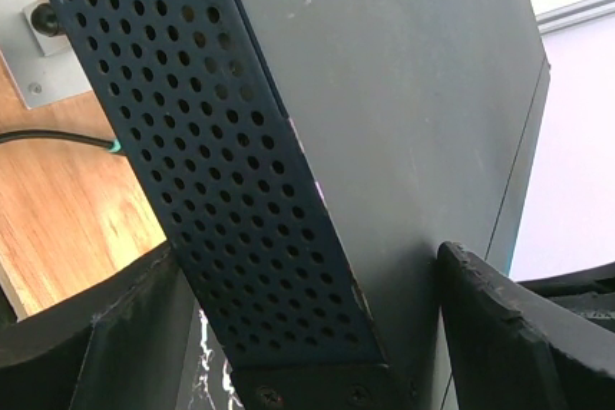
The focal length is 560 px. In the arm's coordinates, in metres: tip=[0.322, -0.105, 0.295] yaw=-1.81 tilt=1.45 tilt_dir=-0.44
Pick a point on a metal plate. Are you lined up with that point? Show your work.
Metal plate: pixel (16, 29)
Where the gripper would land if lowered vertically: (319, 256)
Offset right in the image ≈ 0.024 m, ignoring height (the point only appears left of the landing spot because of the viewpoint)
Offset up in the image ≈ 0.220 m
Image right, in the arm's axes = (cos(yaw), sin(yaw)) = (cos(-1.81), sin(-1.81)) = (-0.237, -0.972)
Image up, in the arm's axes = (-sin(yaw), cos(yaw)) = (0.972, -0.237)
Move = offset right * image right + offset up * image up = 0.024 * (-0.237, -0.972) + 0.220 * (0.972, -0.237) = (0.208, -0.075) m
Goal = tip + move = (0.322, -0.105) + (0.208, -0.075) = (0.530, -0.180) m
Distance to move = sqrt(0.208^2 + (-0.075)^2) = 0.221 m
Lined up (within 0.02 m)? 0.221 >= 0.02, so no
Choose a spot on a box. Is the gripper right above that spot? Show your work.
Box: pixel (225, 122)
Where the gripper would land if lowered vertically: (319, 256)
Offset right in the image ≈ -0.054 m
Offset up in the image ≈ 0.007 m
Image right, in the arm's axes = (cos(yaw), sin(yaw)) = (cos(-1.81), sin(-1.81)) = (-0.237, -0.972)
Image up, in the arm's axes = (-sin(yaw), cos(yaw)) = (0.972, -0.237)
Move = offset right * image right + offset up * image up = -0.054 * (-0.237, -0.972) + 0.007 * (0.972, -0.237) = (0.020, 0.051) m
Goal = tip + move = (0.322, -0.105) + (0.020, 0.051) = (0.342, -0.054) m
Distance to move = sqrt(0.020^2 + 0.051^2) = 0.055 m
Lined up (within 0.02 m)? 0.055 >= 0.02, so no
